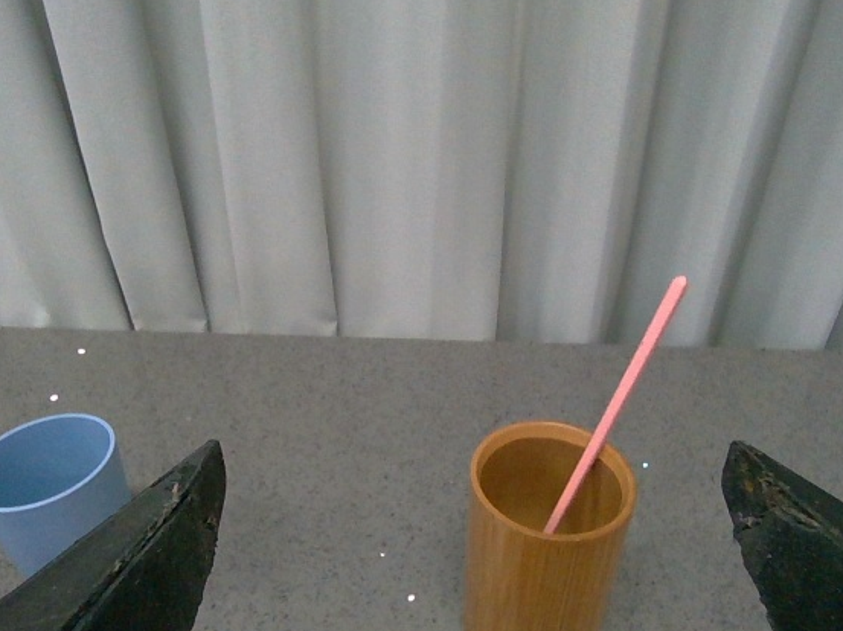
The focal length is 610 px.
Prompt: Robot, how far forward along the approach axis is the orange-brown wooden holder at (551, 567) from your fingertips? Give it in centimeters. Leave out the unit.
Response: 11.2

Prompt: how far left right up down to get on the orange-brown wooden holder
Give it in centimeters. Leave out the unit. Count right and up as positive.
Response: 5.7, -17.4

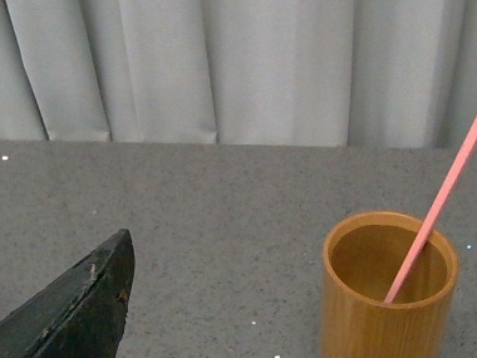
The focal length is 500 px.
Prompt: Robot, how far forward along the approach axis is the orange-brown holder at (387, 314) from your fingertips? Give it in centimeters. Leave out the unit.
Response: 11.6

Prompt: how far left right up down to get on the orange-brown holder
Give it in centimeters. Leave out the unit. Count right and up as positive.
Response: 4.8, -16.2

